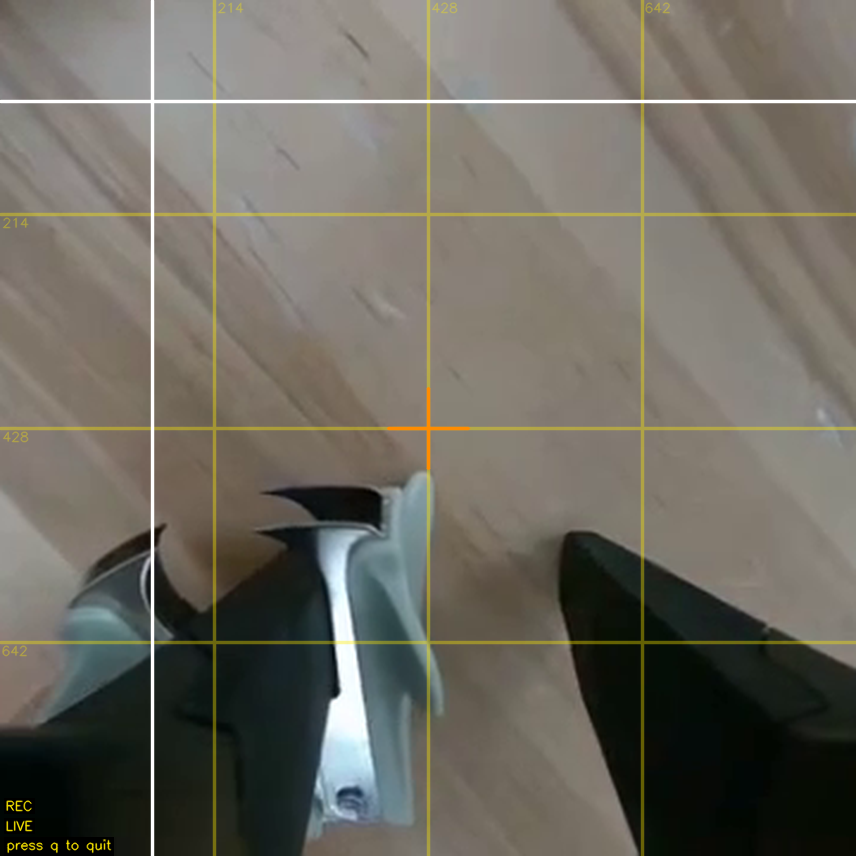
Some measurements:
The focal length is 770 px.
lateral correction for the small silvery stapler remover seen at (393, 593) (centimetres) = 1.0 left
